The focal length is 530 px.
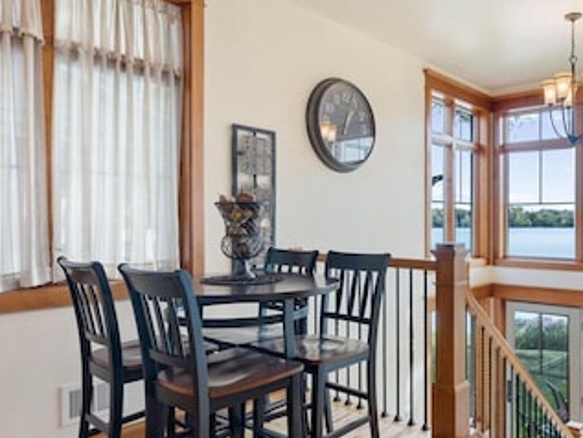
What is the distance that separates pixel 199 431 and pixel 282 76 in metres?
2.70

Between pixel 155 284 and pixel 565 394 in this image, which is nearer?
pixel 155 284

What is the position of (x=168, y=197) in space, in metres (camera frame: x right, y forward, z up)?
(-0.70, 3.33, 0.12)

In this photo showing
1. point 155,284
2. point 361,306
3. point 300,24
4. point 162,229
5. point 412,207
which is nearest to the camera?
point 155,284

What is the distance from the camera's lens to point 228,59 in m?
3.59

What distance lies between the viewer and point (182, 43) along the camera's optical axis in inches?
134

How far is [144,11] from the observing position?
10.7ft

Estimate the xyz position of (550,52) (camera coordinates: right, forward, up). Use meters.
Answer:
(2.49, 4.71, 1.60)

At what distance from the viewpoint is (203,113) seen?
134 inches

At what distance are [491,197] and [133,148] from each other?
4.58m

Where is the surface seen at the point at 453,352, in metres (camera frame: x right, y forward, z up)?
(0.89, 2.74, -0.73)

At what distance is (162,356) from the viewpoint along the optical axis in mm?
2046

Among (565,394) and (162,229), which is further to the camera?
(565,394)

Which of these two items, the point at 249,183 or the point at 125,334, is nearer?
the point at 125,334

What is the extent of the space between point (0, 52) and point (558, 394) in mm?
6052

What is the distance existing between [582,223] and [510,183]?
3.43 feet

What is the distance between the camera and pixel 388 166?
4827 millimetres

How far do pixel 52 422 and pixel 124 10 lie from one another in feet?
7.24

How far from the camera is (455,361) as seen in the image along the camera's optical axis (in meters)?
2.74

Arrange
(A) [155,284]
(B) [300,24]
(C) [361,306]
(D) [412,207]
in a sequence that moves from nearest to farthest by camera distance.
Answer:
(A) [155,284], (C) [361,306], (B) [300,24], (D) [412,207]

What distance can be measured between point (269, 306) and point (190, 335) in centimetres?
117

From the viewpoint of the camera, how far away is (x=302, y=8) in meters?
4.01

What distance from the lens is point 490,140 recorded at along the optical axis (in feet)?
20.6
